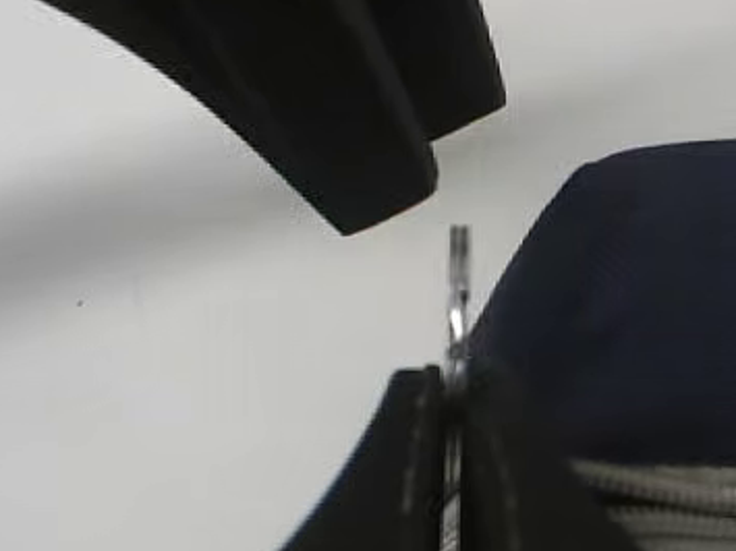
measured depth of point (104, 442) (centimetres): 45.7
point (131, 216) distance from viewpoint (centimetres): 55.1
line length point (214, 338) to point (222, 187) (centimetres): 10.3
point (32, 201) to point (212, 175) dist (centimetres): 9.9
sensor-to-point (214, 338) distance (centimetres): 48.3
